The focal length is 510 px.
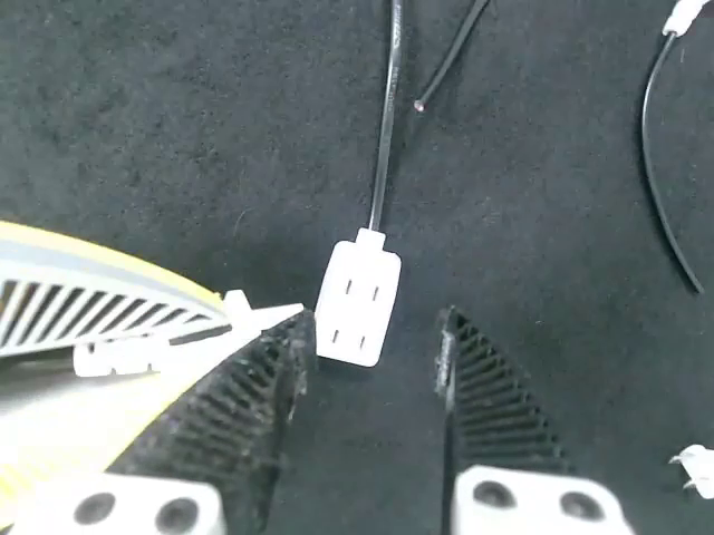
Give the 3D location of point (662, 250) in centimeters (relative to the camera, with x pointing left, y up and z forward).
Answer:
(-15.0, 0.5, 24.5)

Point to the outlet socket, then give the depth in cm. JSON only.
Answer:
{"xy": [357, 299], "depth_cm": 21.2}

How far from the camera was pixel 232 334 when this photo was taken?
120mm

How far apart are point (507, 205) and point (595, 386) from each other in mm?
101

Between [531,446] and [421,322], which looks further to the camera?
[421,322]

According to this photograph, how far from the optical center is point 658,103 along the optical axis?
0.759ft

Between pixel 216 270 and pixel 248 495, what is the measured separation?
0.151m

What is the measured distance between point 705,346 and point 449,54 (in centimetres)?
19.3

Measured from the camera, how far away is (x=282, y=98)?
217mm

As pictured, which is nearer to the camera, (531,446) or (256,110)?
(531,446)

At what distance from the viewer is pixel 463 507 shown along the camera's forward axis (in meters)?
0.073

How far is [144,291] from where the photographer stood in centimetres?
10.4

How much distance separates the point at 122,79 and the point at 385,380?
17.4 cm

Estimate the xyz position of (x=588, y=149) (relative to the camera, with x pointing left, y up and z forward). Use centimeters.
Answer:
(-10.9, 5.1, 23.3)

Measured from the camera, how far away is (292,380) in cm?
10.9

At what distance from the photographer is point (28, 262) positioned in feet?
0.301

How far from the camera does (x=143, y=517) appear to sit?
0.222ft

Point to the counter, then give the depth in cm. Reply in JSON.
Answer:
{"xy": [558, 112], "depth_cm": 22.9}
